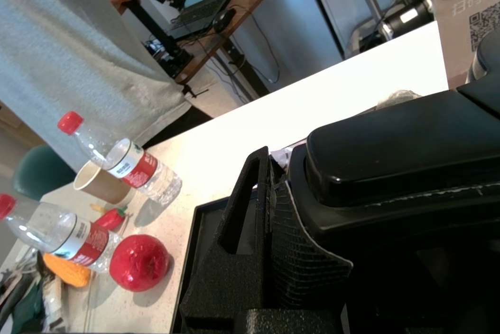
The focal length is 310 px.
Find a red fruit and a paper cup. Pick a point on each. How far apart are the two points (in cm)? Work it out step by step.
Red fruit: pixel (139, 265), depth ≈ 41.5 cm
Paper cup: pixel (95, 182), depth ≈ 57.6 cm
Gap across the image ≈ 18.9 cm
Depth gap = 57.6 − 41.5 = 16.1 cm
Total distance = √(gap across the image² + depth gap²) = √(18.9² + 16.1²) = 24.8 cm
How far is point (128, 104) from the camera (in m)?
0.72
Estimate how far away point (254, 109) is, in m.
0.57
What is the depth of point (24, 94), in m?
0.66
